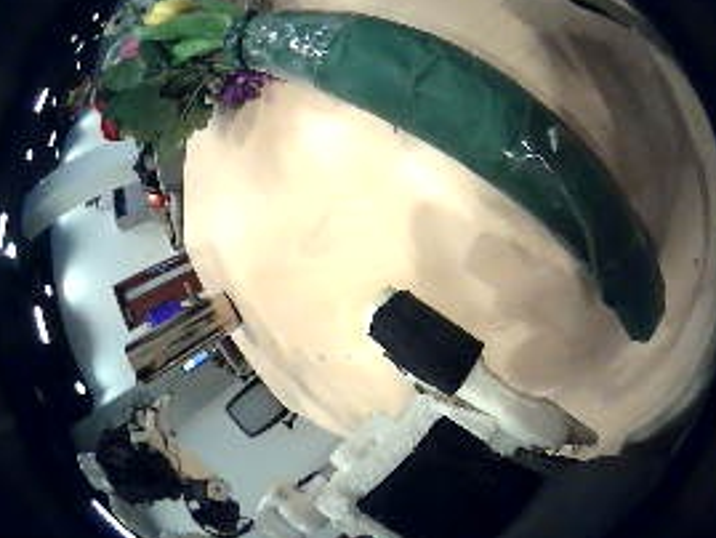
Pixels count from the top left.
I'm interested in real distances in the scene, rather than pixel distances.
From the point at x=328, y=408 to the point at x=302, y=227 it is 36.3cm.
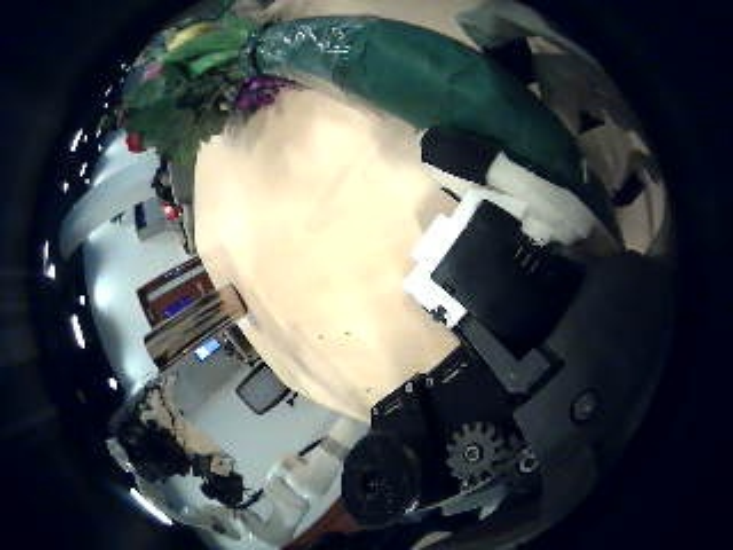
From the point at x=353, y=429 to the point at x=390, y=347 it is 43.6cm.
